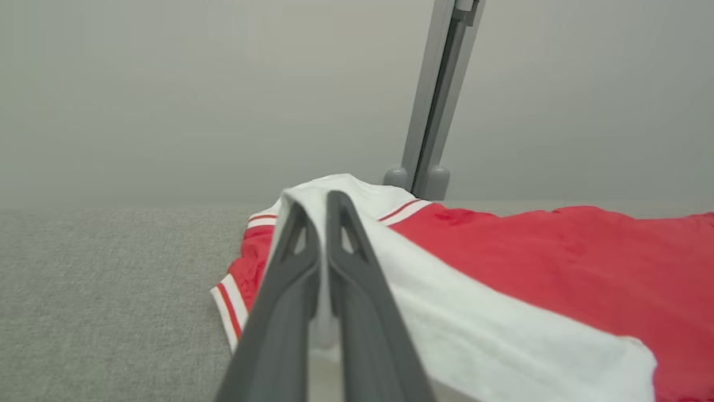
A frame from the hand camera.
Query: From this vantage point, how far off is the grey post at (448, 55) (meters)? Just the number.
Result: 0.575
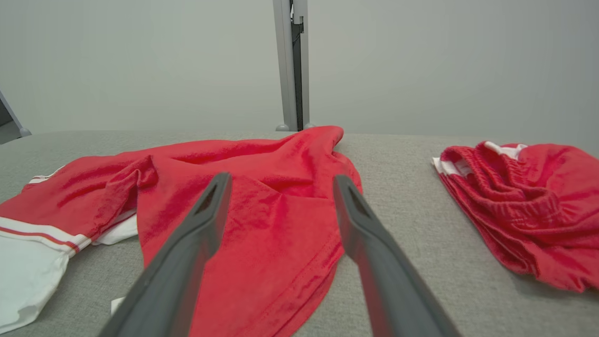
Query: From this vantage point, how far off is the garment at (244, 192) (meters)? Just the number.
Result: 0.224
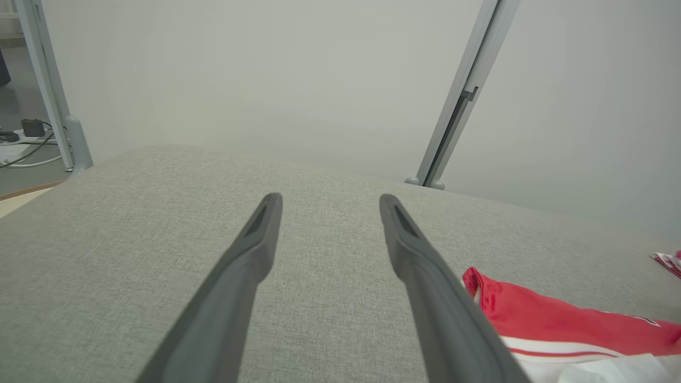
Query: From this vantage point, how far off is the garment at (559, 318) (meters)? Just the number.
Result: 0.210
